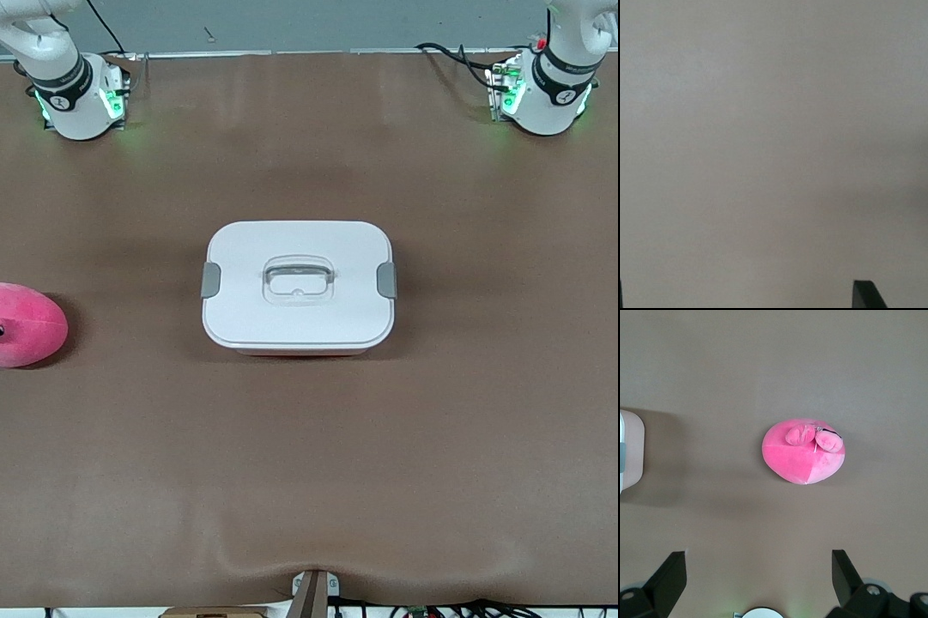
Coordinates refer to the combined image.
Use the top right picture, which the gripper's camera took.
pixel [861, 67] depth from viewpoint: 616 mm.
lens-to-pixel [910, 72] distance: 616 mm.
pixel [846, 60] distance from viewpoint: 615 mm.
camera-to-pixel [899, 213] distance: 648 mm.
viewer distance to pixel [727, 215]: 656 mm.
